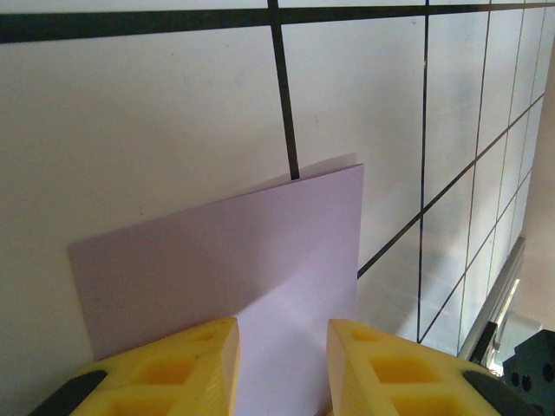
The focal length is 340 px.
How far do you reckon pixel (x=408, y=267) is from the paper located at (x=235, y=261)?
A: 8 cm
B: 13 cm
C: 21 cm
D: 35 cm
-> B
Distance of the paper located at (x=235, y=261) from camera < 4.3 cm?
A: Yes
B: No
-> B
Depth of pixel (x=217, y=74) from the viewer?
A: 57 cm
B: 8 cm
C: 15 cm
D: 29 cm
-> B
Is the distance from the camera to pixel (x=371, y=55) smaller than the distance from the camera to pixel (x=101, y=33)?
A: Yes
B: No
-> B
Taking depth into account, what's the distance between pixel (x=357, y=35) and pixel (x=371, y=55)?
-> 1 cm
